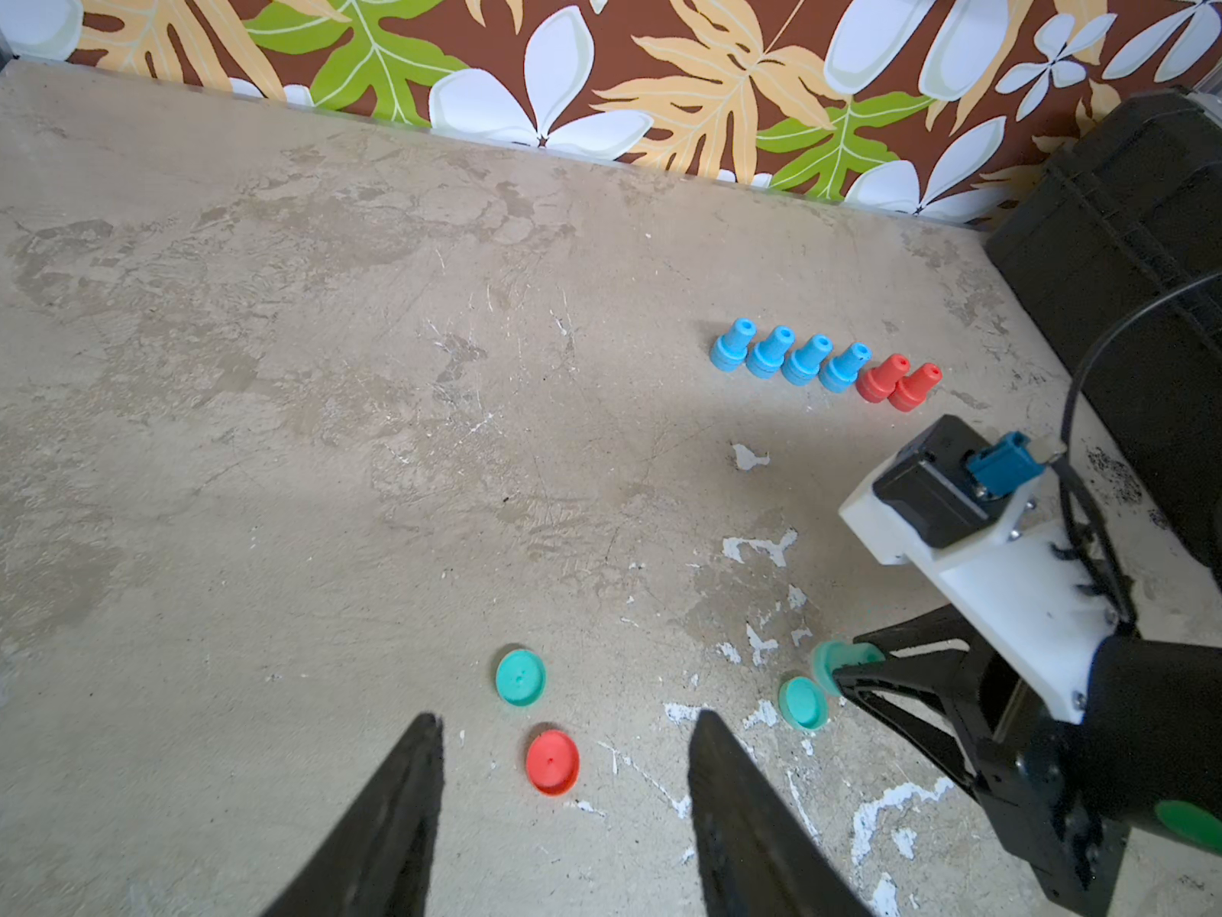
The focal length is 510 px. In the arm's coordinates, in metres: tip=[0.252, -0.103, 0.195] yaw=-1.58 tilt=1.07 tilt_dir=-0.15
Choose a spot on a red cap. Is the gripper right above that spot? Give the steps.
Red cap: pixel (553, 763)
Going straight down, the gripper lands at: (477, 786)
Gap right in the picture ≈ 0.036 m
Gap up in the picture ≈ 0.009 m
Picture right, in the arm's axes = (cos(yaw), sin(yaw)) = (cos(-1.58), sin(-1.58)) = (-0.009, -1.000)
Picture up, in the arm's axes = (-sin(yaw), cos(yaw)) = (1.000, -0.009)
Move = gap right * picture right + gap up * picture up = 0.036 * (-0.009, -1.000) + 0.009 * (1.000, -0.009) = (0.009, -0.036) m
New position = tip + move = (0.252, -0.103) + (0.009, -0.036) = (0.261, -0.139) m
Distance to move = sqrt(0.009^2 + (-0.036)^2) = 0.037 m
Lined up (within 0.02 m)? 0.037 >= 0.02, so no
